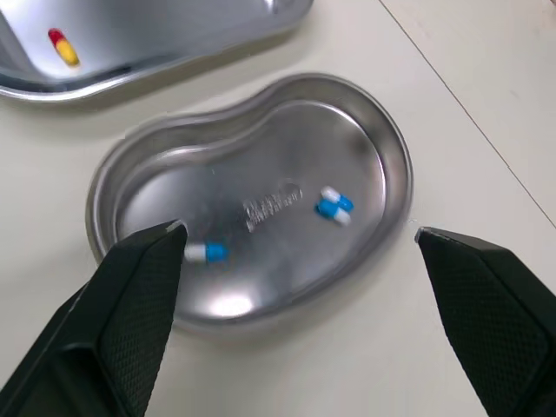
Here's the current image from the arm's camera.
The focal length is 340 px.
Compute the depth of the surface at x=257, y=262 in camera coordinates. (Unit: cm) 18.2 centimetres or so.
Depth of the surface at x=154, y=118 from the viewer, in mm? Maybe 189 millimetres.
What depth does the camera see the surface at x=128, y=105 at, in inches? Roughly 7.3 inches from the viewpoint.
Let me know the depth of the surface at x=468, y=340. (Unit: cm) Approximately 7.7 centimetres.
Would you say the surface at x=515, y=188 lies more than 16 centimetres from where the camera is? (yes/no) Yes
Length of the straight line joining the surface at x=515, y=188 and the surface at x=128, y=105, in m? Looks like 0.266 metres.
